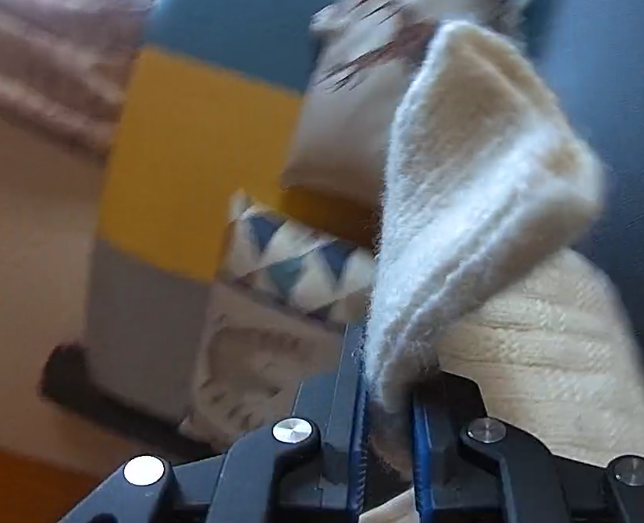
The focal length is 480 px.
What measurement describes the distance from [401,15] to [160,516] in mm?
689

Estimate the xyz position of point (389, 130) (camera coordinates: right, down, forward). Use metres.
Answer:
(0.092, -0.182, 0.647)

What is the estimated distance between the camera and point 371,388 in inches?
3.76

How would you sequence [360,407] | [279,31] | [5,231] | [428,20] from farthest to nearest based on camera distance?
[5,231]
[279,31]
[428,20]
[360,407]

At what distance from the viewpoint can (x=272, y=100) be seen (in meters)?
0.789

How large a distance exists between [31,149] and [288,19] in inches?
27.43

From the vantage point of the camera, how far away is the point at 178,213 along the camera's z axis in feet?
2.797

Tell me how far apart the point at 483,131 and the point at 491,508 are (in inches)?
2.72

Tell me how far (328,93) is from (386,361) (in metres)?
0.656

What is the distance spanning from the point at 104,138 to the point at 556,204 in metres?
1.049

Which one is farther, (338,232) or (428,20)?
(338,232)

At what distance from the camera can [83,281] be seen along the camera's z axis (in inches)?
44.33

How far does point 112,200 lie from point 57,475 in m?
1.053

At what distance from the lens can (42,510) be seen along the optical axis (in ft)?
3.719

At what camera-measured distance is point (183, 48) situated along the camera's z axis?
0.771m

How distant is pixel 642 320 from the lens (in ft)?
0.652

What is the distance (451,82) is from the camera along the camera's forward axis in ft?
0.311

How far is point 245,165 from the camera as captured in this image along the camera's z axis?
2.688 feet

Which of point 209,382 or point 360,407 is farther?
point 209,382

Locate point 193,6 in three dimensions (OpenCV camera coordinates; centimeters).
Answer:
(-24.5, -44.4, 75.1)

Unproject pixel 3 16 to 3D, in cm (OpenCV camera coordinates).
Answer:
(-67.0, -45.7, 72.1)

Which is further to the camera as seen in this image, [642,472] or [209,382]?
[209,382]

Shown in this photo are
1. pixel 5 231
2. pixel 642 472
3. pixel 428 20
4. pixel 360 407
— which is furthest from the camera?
pixel 5 231
